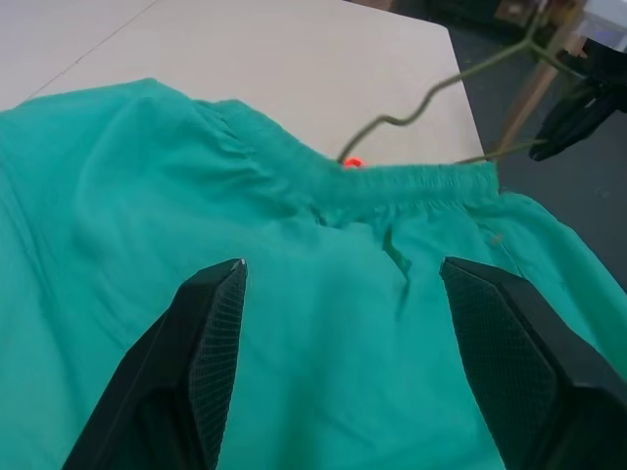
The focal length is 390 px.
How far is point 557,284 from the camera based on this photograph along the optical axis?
213 millimetres

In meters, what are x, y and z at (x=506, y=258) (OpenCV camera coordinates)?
(0.112, 0.013, 0.223)

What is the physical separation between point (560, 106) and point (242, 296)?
0.34 meters

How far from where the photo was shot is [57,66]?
1.026ft

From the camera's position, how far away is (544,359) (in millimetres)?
61

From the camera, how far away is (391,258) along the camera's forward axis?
7.96 inches

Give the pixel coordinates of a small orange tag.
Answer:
[352,163]

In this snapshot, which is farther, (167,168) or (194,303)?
(167,168)

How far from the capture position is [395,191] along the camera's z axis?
23.0 cm

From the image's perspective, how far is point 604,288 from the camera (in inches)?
7.79

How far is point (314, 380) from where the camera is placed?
144 millimetres

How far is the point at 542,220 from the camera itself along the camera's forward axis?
23.5 cm

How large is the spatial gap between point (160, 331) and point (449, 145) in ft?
1.10

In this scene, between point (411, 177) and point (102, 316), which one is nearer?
point (102, 316)

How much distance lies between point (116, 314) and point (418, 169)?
180mm

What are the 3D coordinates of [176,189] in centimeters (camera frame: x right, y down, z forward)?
(-7.3, -2.5, 20.7)

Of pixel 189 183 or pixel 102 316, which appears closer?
pixel 102 316

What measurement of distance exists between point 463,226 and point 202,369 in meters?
0.20
